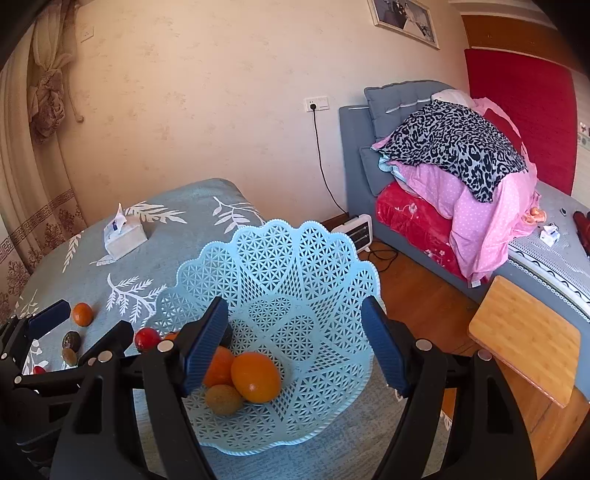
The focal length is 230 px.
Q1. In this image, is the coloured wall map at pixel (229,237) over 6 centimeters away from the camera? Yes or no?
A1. not in view

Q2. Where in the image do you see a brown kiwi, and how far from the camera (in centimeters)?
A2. (223,399), 13 centimeters

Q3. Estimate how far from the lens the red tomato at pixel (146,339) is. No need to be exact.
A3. 15 centimeters

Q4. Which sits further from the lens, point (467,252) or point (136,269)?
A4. point (467,252)

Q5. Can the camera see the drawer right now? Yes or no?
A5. no

